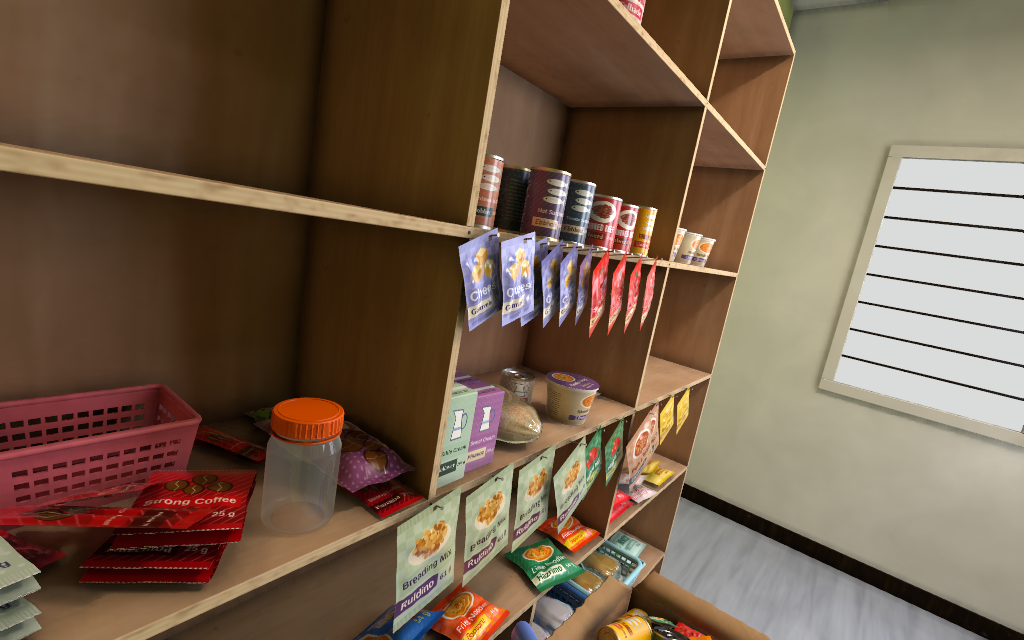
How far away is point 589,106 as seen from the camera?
41.35 inches

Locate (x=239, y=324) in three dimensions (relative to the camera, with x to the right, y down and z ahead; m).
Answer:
(-0.356, 0.006, 0.636)

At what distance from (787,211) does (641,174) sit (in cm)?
173.8

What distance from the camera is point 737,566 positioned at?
215.1 centimetres

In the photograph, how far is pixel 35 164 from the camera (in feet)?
0.798

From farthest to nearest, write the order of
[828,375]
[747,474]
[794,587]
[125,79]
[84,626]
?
[747,474] > [828,375] > [794,587] > [125,79] > [84,626]

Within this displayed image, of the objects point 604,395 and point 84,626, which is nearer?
point 84,626

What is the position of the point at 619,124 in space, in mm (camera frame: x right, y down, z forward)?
(224, -407, 1015)

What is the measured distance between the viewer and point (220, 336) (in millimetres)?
621

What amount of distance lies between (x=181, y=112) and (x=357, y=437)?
0.408 metres

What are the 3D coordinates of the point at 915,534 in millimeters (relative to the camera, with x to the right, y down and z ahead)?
(1737, 923, 2099)

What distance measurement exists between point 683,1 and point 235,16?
31.01 inches

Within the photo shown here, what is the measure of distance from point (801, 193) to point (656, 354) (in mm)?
1364

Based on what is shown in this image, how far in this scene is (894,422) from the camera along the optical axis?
6.984 ft

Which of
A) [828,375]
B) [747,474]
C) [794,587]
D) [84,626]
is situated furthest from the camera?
[747,474]

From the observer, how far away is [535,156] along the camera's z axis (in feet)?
3.386

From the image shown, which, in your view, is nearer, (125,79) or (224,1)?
(125,79)

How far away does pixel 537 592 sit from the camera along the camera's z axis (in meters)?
0.872

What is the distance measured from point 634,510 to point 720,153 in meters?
0.936

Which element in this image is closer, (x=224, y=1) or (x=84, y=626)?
(x=84, y=626)

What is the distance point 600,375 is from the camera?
3.484 ft

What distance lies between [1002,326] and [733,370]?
3.331 ft

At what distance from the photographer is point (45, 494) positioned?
17.68 inches
